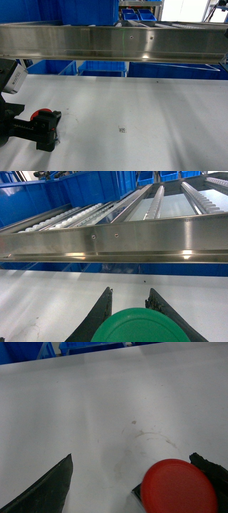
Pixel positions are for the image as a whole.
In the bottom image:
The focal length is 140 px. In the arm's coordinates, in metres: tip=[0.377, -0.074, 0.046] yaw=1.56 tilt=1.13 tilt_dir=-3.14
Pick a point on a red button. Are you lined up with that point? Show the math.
Red button: pixel (178, 485)
Going straight down, the gripper lands at: (128, 482)
Offset right in the image ≈ 0.023 m
Offset up in the image ≈ -0.020 m
Image right, in the arm's axes = (cos(yaw), sin(yaw)) = (cos(1.56), sin(1.56)) = (0.011, 1.000)
Image up, in the arm's axes = (-sin(yaw), cos(yaw)) = (-1.000, 0.011)
Move = offset right · image right + offset up · image up = 0.023 · (0.011, 1.000) + (-0.020) · (-1.000, 0.011) = (0.020, 0.023) m
Target = tip + move = (0.377, -0.074) + (0.020, 0.023) = (0.397, -0.051) m
Distance to move = √(0.020² + 0.023²) = 0.030 m
Lined up (within 0.02 m)? 0.030 ≥ 0.02, so no
